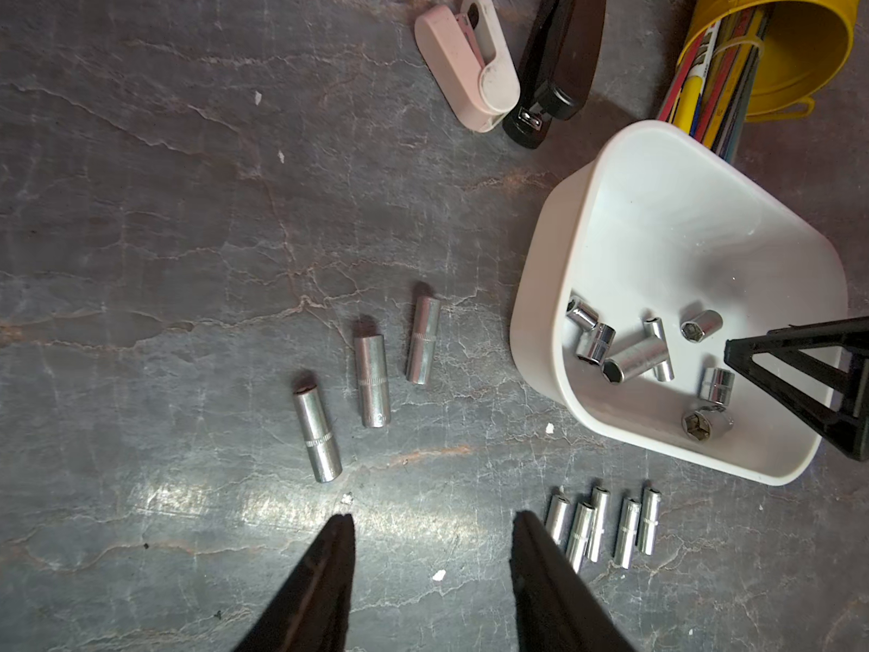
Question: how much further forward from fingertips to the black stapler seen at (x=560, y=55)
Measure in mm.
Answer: ~182mm

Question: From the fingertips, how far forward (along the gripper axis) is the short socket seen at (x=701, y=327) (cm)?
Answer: ~19.6cm

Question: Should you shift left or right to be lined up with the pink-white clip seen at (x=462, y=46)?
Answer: right

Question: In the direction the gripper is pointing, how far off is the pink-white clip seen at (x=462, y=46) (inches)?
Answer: ~7.3in

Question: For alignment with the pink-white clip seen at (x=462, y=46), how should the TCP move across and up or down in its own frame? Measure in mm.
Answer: right: 17mm, up: 125mm

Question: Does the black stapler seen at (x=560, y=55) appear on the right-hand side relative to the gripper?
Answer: yes

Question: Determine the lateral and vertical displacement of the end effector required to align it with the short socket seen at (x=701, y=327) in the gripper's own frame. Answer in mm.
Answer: right: 216mm, down: 46mm

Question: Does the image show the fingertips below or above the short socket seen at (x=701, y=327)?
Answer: below

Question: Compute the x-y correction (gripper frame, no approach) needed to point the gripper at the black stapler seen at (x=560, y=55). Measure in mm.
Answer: right: 72mm, up: 121mm

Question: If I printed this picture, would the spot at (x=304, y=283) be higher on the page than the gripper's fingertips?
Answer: yes

